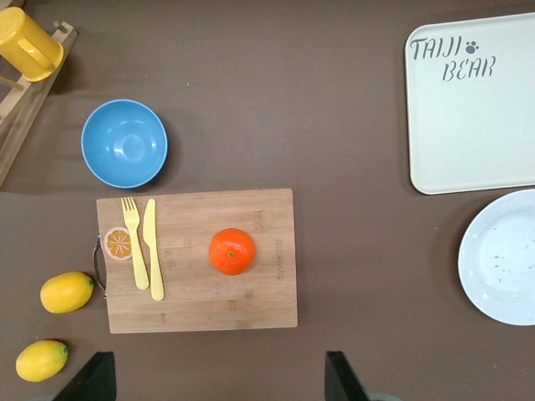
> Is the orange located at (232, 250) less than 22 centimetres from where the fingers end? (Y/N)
N
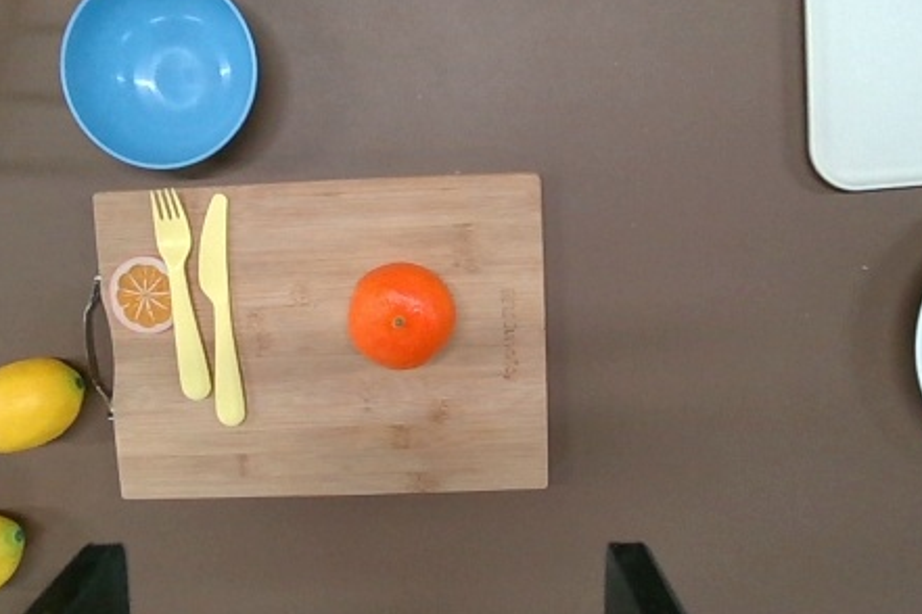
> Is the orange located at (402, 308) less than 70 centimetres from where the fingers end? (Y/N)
Y
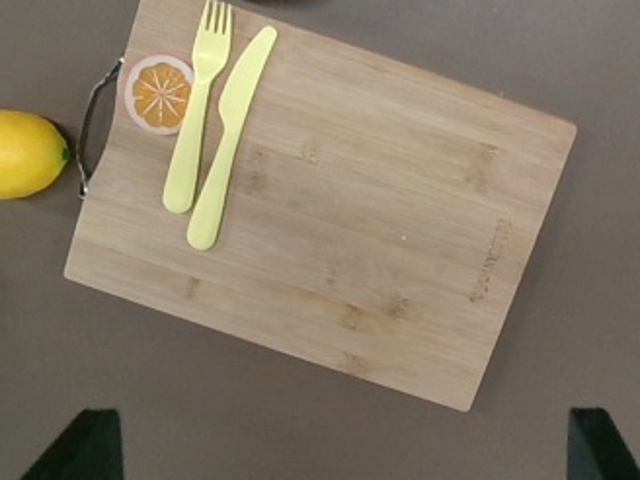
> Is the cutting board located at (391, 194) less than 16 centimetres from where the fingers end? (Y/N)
N
